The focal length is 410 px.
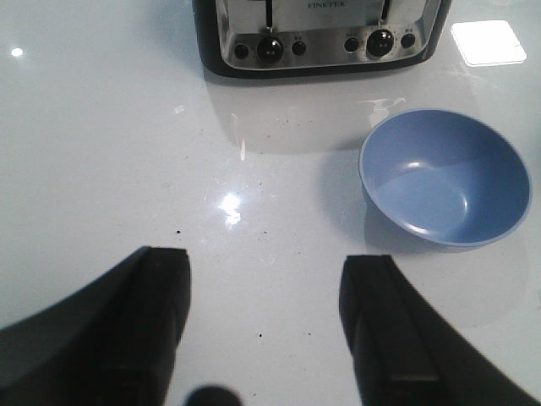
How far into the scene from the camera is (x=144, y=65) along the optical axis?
0.49 metres

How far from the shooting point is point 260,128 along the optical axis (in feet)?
1.43

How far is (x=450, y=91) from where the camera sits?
18.10 inches

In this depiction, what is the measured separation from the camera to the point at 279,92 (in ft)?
1.52

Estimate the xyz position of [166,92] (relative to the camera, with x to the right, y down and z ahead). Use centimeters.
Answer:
(-11.7, -10.3, 46.6)

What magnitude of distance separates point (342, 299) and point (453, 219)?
0.30 m

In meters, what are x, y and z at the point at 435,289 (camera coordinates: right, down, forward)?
(0.134, 0.086, 0.340)

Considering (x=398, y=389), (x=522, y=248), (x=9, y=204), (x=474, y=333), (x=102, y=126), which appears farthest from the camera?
(x=102, y=126)

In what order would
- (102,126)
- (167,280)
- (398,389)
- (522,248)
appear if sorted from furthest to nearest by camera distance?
(102,126)
(522,248)
(167,280)
(398,389)

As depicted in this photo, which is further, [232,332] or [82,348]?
[232,332]

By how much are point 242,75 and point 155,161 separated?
0.13 metres

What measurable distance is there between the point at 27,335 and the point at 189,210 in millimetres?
311

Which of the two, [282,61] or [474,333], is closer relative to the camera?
[474,333]

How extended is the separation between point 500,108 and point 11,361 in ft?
1.60

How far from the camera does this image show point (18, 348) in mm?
70

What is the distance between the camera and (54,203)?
38.9 centimetres

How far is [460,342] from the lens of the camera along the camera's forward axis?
7.9 centimetres

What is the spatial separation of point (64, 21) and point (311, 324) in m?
0.49

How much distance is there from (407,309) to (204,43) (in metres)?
0.39

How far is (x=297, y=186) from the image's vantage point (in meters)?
0.40

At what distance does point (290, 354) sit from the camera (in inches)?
12.36

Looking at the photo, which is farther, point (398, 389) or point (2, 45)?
point (2, 45)

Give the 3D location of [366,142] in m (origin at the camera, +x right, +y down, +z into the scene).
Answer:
(0.081, -0.035, 0.352)
